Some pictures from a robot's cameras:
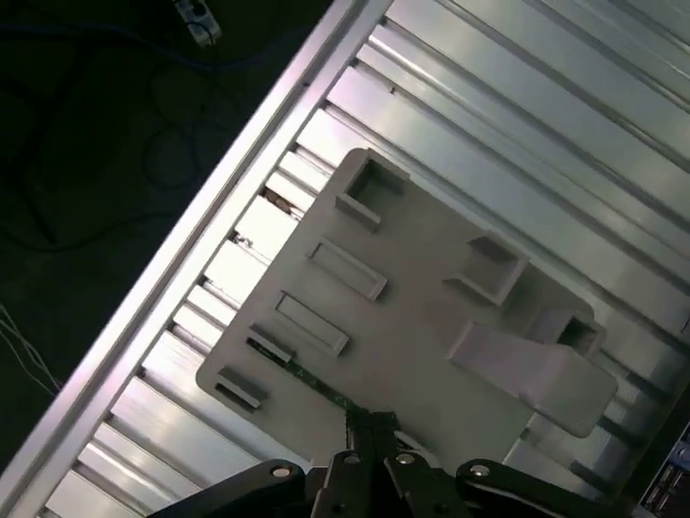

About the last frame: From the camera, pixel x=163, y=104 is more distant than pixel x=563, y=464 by 83 centimetres.
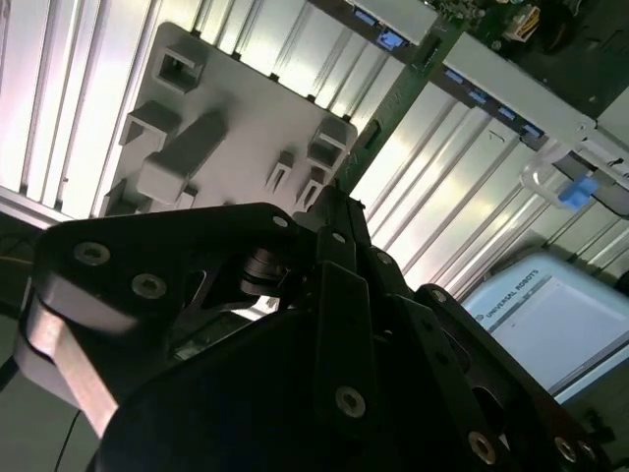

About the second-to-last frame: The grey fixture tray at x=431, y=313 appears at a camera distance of 31 centimetres.
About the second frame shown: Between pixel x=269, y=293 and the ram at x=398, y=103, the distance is 10 centimetres.
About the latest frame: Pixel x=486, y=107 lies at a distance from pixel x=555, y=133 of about 17 centimetres.
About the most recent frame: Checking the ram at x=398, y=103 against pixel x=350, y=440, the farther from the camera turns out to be the ram at x=398, y=103.
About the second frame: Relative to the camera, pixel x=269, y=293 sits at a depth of 11 centimetres.
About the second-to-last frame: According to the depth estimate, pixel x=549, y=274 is 32 centimetres from the camera.
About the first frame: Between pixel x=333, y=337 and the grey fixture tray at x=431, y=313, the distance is 7 centimetres.
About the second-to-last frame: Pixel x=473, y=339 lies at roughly 28 centimetres from the camera.
